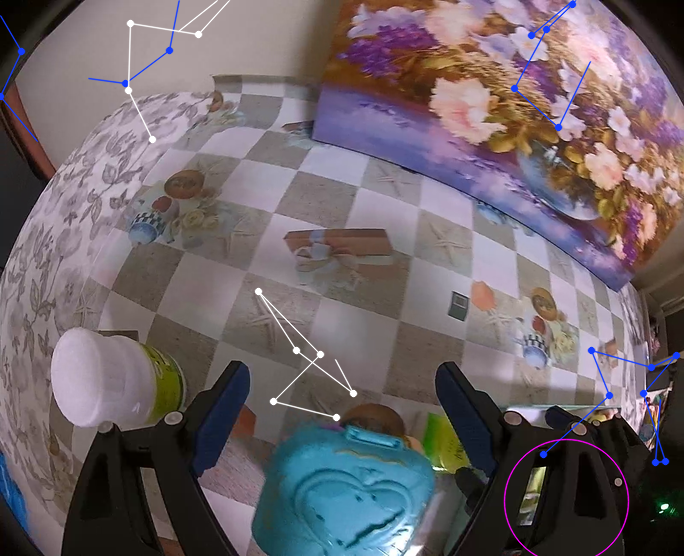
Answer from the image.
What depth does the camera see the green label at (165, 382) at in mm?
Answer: 134 mm
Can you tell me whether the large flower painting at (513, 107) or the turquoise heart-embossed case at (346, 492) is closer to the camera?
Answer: the turquoise heart-embossed case
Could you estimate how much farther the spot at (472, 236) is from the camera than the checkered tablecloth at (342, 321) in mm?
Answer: 49 mm
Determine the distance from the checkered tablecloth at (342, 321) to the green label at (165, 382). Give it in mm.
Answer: 140 mm
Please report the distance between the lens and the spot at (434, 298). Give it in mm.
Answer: 226 mm
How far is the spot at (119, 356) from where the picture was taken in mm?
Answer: 98 mm
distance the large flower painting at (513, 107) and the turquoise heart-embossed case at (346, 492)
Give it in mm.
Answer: 345 mm
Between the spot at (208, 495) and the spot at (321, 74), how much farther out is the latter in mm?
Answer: 93 mm
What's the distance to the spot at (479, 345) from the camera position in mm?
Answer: 217 mm
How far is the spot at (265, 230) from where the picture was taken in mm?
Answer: 225 mm
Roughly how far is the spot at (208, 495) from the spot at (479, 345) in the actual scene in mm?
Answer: 271 mm
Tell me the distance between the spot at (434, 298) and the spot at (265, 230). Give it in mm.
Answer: 163 mm
